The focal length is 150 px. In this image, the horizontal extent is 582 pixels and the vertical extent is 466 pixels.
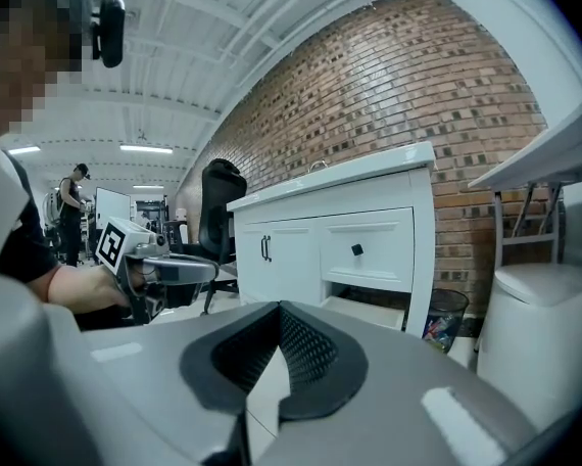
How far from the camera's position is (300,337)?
78 mm

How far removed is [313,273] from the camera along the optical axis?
559 mm

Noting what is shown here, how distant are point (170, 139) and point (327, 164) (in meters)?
3.691

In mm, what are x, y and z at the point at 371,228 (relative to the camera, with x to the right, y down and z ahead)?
(216, -11, 394)

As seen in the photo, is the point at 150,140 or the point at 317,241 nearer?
the point at 317,241

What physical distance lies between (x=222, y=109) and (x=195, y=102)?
0.479 metres

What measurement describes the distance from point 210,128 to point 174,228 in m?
2.515

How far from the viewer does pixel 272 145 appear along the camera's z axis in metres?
1.267

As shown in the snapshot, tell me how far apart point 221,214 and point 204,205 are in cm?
13.9

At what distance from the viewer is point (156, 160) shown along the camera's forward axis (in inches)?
119.56

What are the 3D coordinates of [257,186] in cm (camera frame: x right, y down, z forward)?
(-33.0, -46.7, 147.7)

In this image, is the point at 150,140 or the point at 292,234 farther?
the point at 150,140

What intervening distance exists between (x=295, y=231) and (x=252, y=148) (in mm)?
1329

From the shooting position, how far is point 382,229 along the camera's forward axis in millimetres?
373

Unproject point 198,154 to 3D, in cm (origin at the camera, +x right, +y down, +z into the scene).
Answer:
(-216.2, -184.4, 300.9)

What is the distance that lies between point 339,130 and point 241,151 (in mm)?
1260

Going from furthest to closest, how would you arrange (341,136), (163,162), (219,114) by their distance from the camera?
1. (163,162)
2. (219,114)
3. (341,136)

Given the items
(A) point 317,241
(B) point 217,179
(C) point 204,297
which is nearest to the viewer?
(A) point 317,241

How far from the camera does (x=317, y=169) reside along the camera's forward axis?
98.1 centimetres

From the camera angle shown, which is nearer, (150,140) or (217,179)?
(217,179)

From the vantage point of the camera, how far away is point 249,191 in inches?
62.41

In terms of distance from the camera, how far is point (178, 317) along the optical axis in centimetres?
89.5

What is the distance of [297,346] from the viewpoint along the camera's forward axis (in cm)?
8.0
